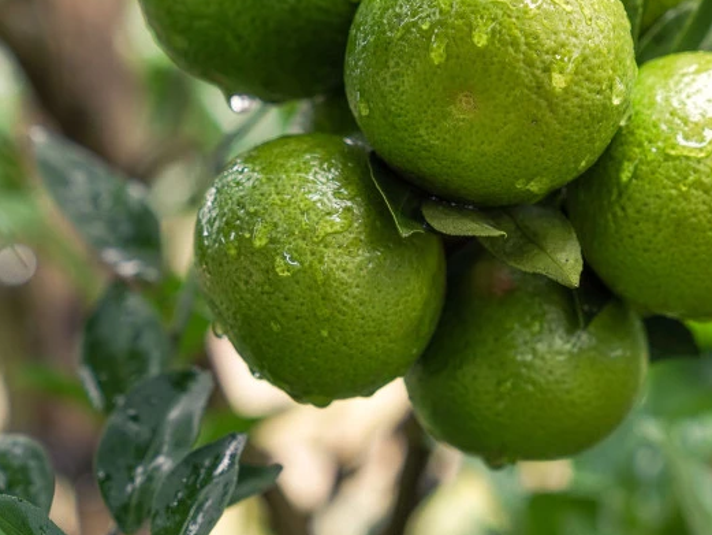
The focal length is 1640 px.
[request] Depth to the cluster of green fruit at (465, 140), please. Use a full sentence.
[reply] The distance from the camera to the cluster of green fruit at (465, 140) is 30.8 centimetres.
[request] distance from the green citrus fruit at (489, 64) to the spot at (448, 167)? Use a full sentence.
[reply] The real-world distance between the green citrus fruit at (489, 64) and the spot at (448, 167) is approximately 2.3 centimetres.
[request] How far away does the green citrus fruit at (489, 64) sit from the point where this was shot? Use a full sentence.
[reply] The depth at the green citrus fruit at (489, 64) is 30.5 centimetres.
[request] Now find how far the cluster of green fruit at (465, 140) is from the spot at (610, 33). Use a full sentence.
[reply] A straight line from the spot at (610, 33) to the cluster of green fruit at (465, 140) would be 3.6 centimetres long.
